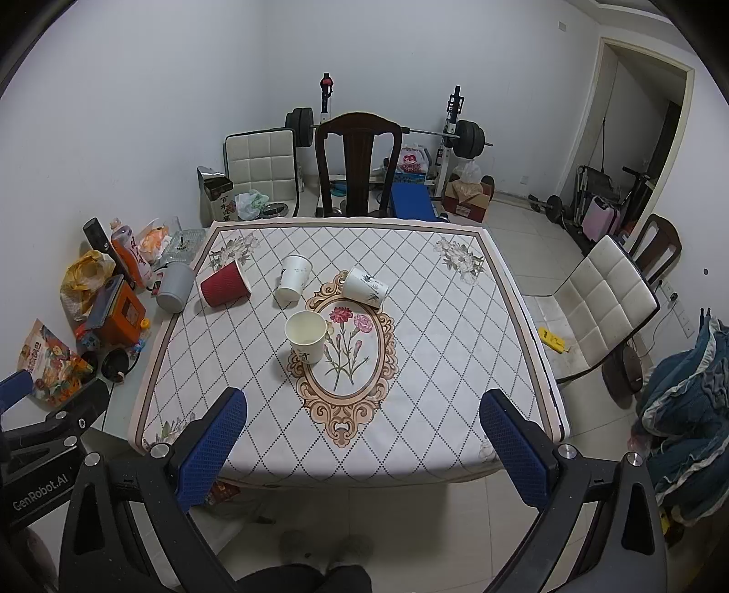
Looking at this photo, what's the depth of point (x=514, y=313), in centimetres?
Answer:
That's 64.8 cm.
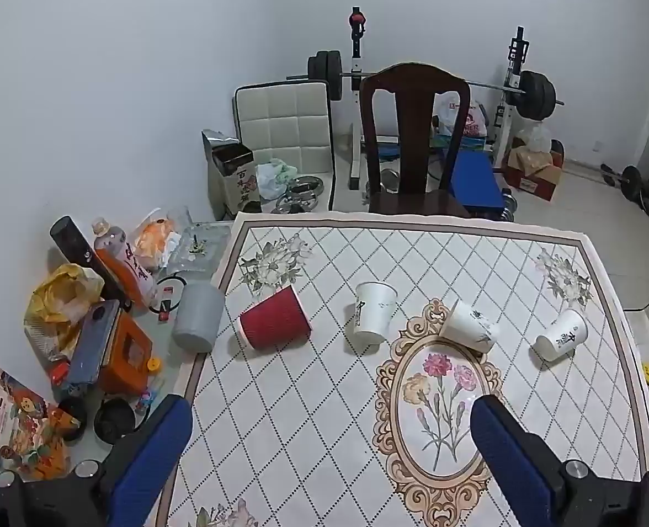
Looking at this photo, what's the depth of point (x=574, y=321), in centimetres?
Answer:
That's 47.9 cm.
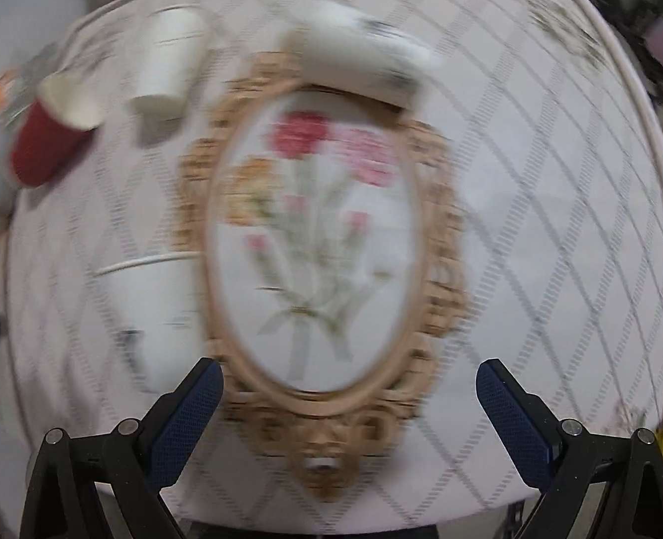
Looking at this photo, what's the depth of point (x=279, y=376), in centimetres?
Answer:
That's 20.2 cm.
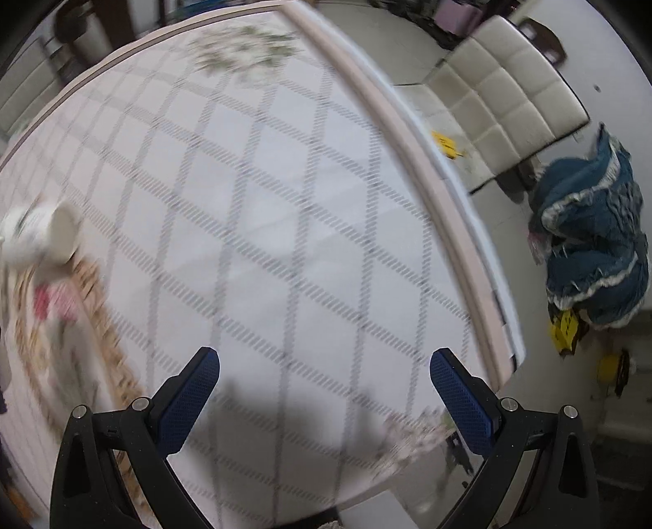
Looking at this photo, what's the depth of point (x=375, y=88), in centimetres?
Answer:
That's 25.2 cm.
